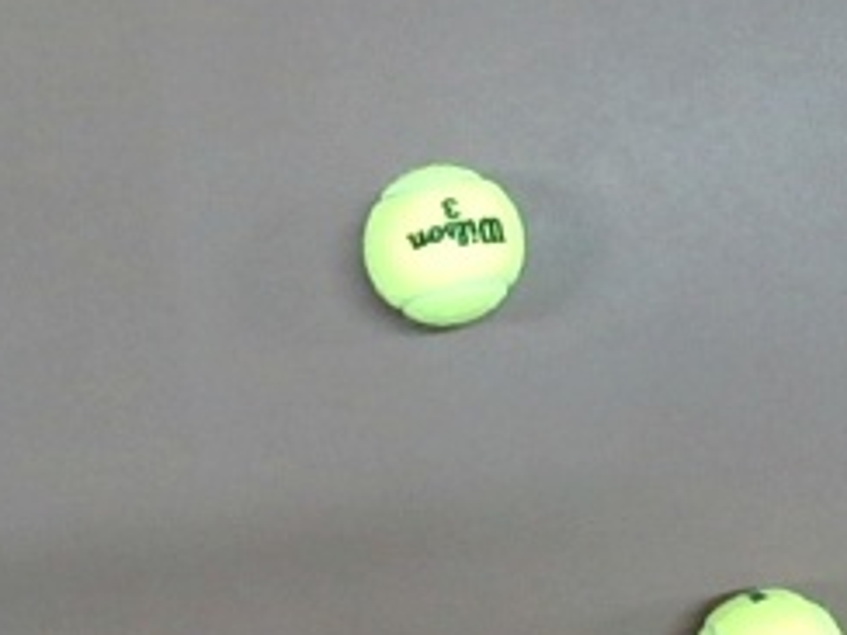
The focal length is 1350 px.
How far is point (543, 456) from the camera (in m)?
0.622
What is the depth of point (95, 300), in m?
0.614
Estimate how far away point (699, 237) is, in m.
0.615
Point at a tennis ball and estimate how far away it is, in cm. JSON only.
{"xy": [449, 241], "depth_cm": 55.2}
